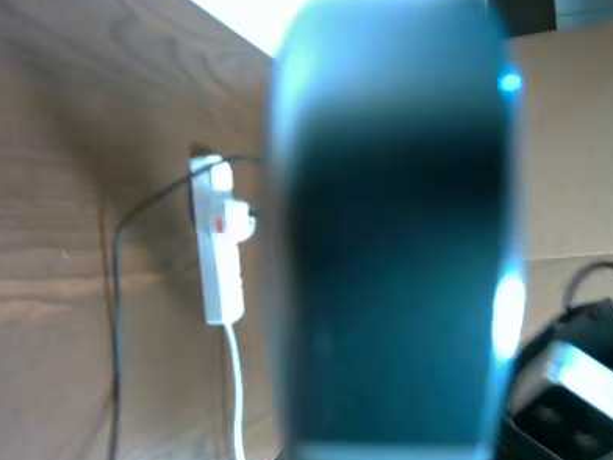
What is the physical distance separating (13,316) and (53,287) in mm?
42

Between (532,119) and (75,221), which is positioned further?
(532,119)

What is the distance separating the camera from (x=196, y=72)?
26.57 inches

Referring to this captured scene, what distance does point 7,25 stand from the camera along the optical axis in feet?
1.360

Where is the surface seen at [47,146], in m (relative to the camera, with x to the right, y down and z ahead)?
(-0.208, -0.069, 0.442)

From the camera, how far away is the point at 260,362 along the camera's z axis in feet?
2.522

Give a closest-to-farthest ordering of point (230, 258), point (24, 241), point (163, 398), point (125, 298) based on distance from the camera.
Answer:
1. point (24, 241)
2. point (125, 298)
3. point (163, 398)
4. point (230, 258)

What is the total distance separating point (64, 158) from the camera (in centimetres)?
45.8

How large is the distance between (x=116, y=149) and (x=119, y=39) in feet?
0.380

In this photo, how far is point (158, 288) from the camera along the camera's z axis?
56.5 cm

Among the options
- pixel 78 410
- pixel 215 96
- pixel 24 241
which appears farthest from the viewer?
pixel 215 96

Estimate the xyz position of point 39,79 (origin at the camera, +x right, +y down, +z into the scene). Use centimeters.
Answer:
(-21.4, -12.3, 44.0)

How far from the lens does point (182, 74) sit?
2.107ft

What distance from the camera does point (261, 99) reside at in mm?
868

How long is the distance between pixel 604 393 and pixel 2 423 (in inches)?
15.27

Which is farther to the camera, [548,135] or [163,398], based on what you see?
[548,135]

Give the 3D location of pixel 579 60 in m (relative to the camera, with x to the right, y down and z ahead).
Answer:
(0.486, -0.303, 0.839)

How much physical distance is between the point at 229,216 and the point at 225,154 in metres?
0.152

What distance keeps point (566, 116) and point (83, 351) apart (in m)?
0.822

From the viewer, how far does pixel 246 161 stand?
788 millimetres

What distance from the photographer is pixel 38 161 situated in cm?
43.2

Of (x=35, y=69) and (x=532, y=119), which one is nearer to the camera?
(x=35, y=69)

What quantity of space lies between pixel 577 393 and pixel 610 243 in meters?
0.778
